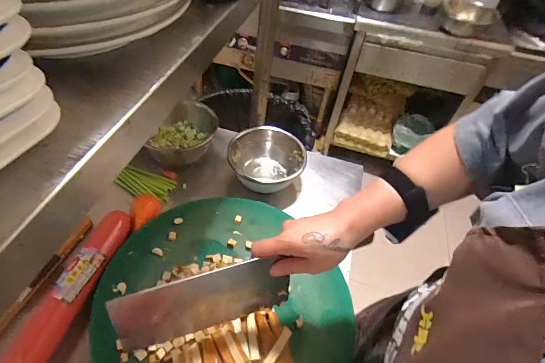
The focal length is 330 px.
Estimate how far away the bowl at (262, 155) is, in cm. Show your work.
Endpoints: (226, 158), (307, 158)
Actual span: about 18.8 cm
Apparent span = 307 - 226 = 81 px
Distance = focal length * actual span / apparent span = 330 * 18.8 / 81 = 76.6 cm
